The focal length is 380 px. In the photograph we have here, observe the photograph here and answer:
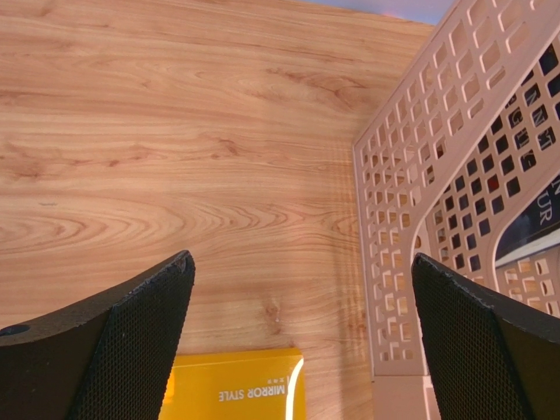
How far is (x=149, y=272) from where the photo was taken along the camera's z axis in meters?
0.121

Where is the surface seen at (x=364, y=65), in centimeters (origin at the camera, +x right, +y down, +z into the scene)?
(11.3, -19.2, 49.7)

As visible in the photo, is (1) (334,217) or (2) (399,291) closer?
(2) (399,291)

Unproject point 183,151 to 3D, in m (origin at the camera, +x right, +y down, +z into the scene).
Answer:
(-0.097, -0.059, 0.392)

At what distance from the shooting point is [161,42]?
439mm

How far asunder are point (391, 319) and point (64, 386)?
279 mm

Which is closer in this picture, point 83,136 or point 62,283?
point 62,283

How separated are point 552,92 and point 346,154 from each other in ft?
0.704

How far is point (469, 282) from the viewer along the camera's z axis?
0.107m

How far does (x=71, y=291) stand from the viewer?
1.053ft

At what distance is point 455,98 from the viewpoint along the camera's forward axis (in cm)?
24.2

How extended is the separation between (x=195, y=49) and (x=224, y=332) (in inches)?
12.50

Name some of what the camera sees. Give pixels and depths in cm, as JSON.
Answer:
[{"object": "pink slotted organizer", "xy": [451, 175], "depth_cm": 24.0}, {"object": "flat yellow mat", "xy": [231, 385], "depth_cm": 30.0}]

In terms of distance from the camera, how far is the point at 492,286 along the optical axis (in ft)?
0.984

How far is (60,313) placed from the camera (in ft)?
0.289

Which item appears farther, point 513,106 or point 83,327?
point 513,106

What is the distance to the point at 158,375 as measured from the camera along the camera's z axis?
116 mm

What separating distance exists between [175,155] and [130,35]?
0.523ft
